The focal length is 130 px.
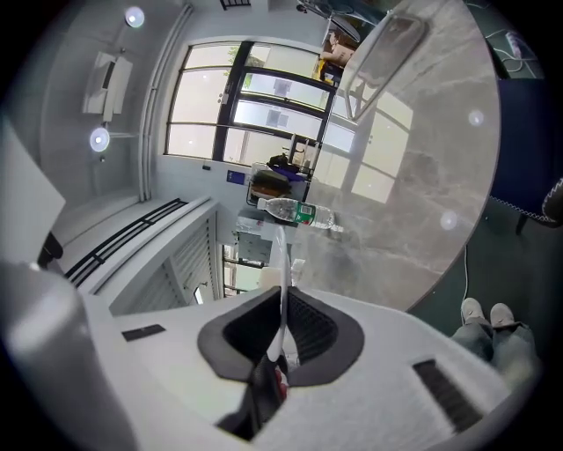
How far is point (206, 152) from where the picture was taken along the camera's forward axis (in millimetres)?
3325

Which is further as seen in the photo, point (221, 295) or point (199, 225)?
point (221, 295)

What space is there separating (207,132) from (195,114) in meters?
0.730

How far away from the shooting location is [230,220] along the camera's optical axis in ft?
12.740

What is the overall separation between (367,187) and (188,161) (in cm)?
434.7

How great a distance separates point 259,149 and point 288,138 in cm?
81.0

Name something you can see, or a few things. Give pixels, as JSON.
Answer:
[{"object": "windows", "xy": [264, 106]}]

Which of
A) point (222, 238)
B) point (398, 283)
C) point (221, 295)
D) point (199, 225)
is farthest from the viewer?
point (221, 295)

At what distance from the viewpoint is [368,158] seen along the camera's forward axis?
293 millimetres

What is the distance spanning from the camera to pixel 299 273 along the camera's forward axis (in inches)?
25.82

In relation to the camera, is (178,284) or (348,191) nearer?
(348,191)

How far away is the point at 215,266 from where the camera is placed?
459.1cm

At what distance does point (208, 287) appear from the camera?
14.687 feet

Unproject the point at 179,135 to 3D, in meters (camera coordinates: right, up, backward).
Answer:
(-3.167, 2.668, -3.026)

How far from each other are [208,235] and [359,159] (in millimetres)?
4574

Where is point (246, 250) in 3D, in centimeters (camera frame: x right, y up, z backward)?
(-107.6, -84.0, -380.1)

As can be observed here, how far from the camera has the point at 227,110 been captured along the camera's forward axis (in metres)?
2.788

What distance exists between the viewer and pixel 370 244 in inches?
9.75
